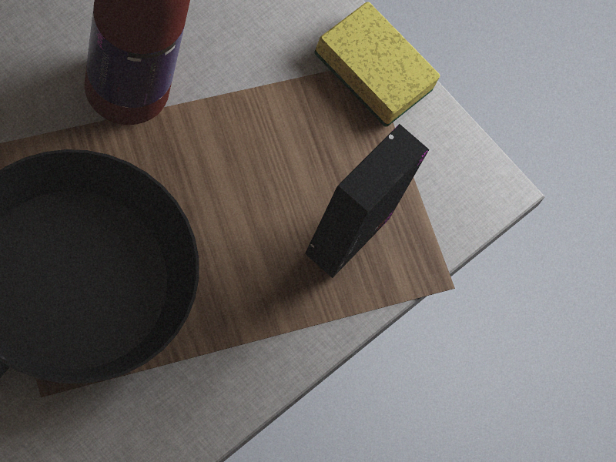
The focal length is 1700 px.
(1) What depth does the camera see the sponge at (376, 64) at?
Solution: Roughly 1.78 meters.
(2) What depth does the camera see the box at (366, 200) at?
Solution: Roughly 1.57 meters.
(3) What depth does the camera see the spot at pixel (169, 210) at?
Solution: Roughly 1.68 meters.
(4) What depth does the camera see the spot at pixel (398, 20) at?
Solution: Roughly 2.61 meters.
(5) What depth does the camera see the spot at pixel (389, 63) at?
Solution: Roughly 1.79 meters.
